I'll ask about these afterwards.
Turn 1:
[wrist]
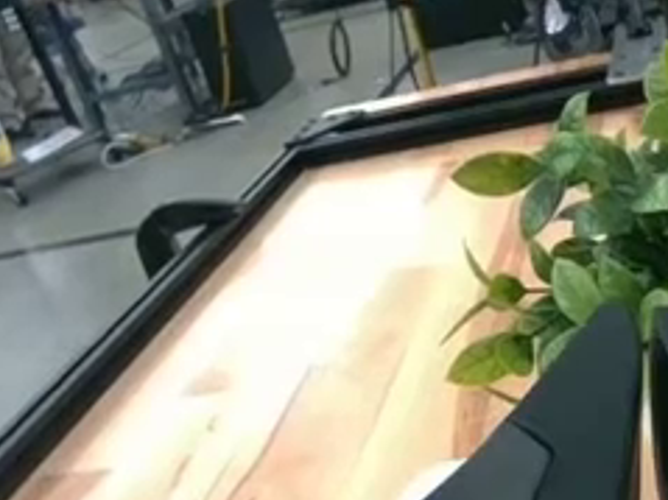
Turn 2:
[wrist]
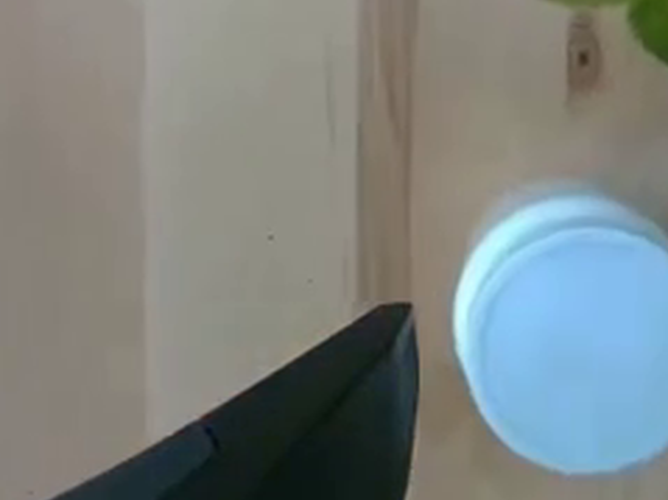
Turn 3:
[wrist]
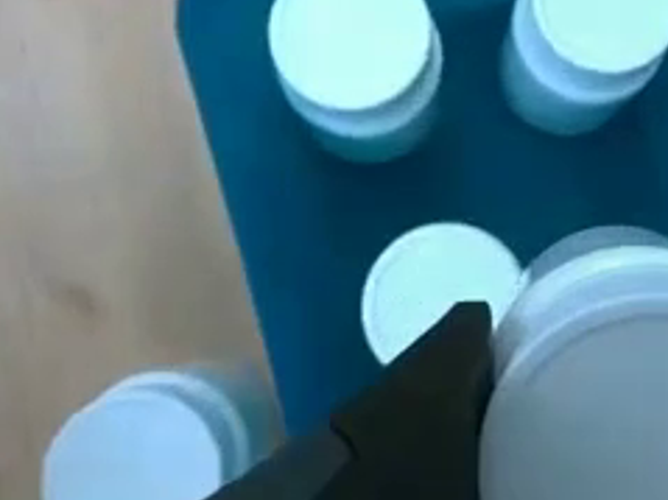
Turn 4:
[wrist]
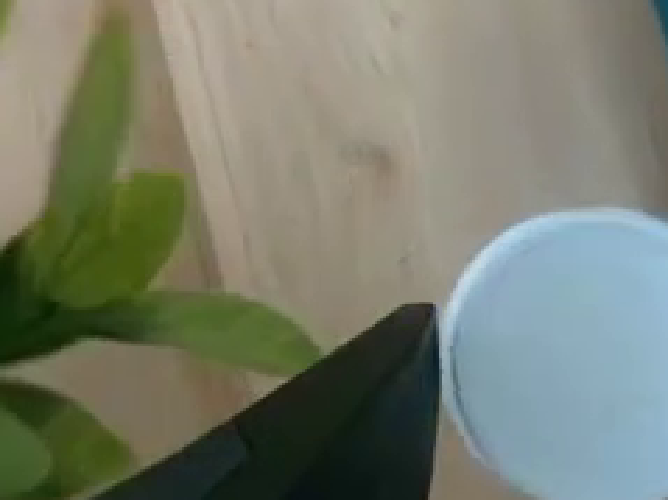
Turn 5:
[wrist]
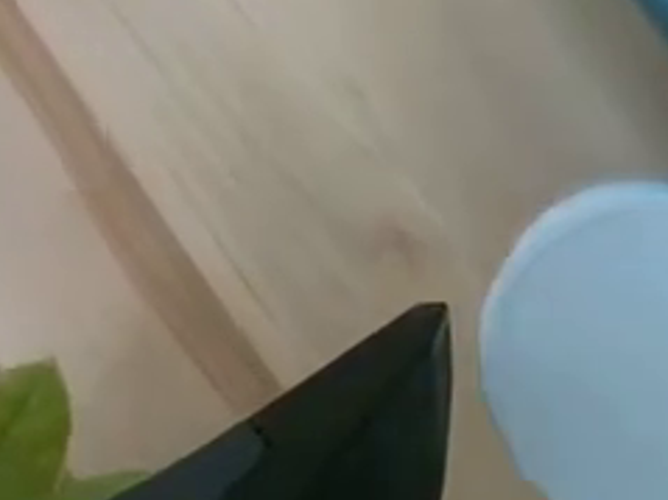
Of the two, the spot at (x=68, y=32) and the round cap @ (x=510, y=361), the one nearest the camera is the round cap @ (x=510, y=361).
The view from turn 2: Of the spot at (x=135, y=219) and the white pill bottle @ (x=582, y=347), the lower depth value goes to the white pill bottle @ (x=582, y=347).
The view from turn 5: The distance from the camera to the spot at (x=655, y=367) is nine centimetres.
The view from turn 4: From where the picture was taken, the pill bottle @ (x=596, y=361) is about ten centimetres away.
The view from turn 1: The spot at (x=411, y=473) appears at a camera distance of forty-two centimetres.
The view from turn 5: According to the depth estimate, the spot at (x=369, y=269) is seventeen centimetres from the camera.
